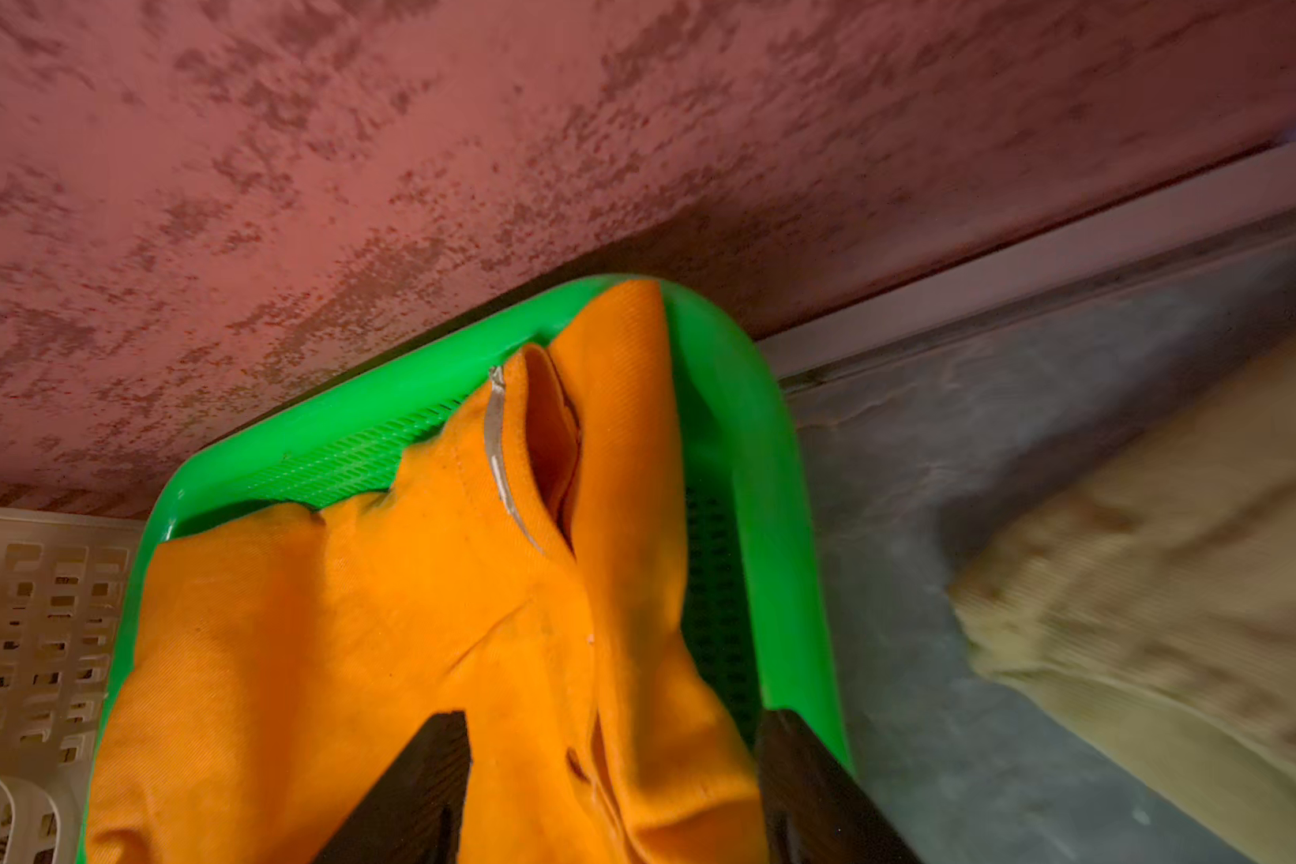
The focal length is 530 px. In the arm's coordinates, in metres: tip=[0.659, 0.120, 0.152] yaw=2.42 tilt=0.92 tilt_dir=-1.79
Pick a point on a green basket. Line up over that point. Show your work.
Green basket: at (321, 452)
Where the gripper would land: (797, 687)
Offset right in the image ≈ -0.179 m
Offset up in the image ≈ 0.089 m
Image right, in the arm's axes = (cos(yaw), sin(yaw)) = (cos(2.42), sin(2.42)) = (-0.751, 0.661)
Image up, in the arm's axes = (-sin(yaw), cos(yaw)) = (-0.661, -0.751)
Move = offset right × image right + offset up × image up = -0.179 × (-0.751, 0.661) + 0.089 × (-0.661, -0.751) = (0.076, -0.185) m
Target = tip + move = (0.659, 0.120) + (0.076, -0.185) = (0.735, -0.065) m
Distance to move = √(0.076² + (-0.185)²) = 0.200 m
Lined up already (within 0.02 m)? 0.200 ≥ 0.02, so no
